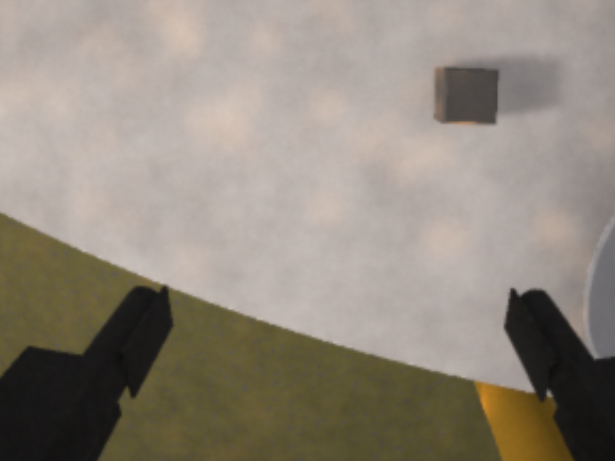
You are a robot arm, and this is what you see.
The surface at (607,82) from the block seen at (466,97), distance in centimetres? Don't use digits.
Ten centimetres.
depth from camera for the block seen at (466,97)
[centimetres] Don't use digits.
Twenty-two centimetres.
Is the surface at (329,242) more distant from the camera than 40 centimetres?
Nope.
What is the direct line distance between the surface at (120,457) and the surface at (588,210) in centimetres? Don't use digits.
One hundred thirty-one centimetres.
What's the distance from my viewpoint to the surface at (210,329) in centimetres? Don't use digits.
One hundred three centimetres.
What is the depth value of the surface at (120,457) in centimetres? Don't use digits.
One hundred nineteen centimetres.
